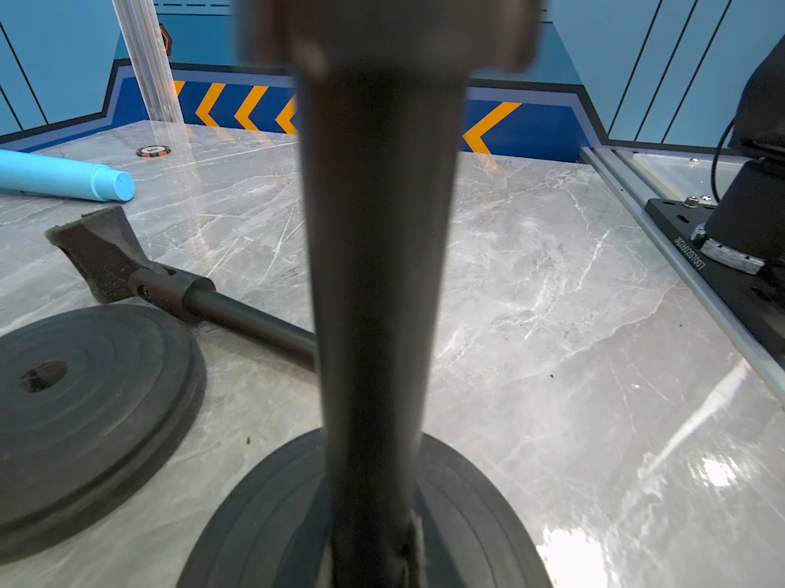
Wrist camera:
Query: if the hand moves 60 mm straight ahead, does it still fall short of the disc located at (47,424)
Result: No
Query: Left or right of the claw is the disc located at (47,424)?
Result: left
